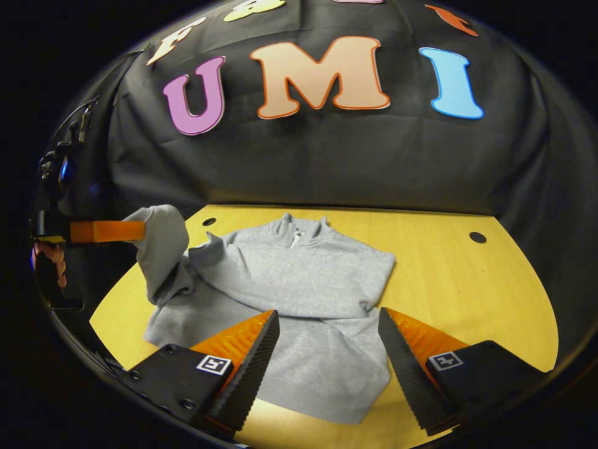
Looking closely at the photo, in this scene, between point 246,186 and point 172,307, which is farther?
point 246,186

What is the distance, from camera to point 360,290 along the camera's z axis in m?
0.29

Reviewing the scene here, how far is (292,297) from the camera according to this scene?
11.47 inches

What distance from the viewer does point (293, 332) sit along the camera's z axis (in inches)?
10.19

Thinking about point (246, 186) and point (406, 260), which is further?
point (246, 186)

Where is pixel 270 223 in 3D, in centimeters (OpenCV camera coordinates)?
(-7.7, -0.3, 52.8)

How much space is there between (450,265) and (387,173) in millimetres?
317

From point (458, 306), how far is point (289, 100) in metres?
0.66

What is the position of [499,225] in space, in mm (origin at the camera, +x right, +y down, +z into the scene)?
(606, -3, 375)

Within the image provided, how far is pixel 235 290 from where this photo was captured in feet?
1.08

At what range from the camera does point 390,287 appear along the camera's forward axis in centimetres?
31.1

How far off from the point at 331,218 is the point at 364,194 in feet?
0.41

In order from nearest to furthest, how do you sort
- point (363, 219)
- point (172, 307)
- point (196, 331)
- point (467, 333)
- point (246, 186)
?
1. point (467, 333)
2. point (196, 331)
3. point (172, 307)
4. point (363, 219)
5. point (246, 186)

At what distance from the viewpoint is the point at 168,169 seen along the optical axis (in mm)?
627

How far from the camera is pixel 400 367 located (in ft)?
0.24

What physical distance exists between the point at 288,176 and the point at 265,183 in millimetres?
85

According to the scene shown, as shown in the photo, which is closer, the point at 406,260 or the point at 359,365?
the point at 359,365

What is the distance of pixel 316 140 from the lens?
0.50 metres

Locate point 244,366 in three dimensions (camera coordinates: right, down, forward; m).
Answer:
(-0.030, 0.076, 0.070)

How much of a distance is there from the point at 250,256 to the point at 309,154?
342 millimetres

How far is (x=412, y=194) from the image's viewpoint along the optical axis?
0.49m

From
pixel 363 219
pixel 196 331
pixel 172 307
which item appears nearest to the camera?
pixel 196 331

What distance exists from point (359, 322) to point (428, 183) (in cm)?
45.5
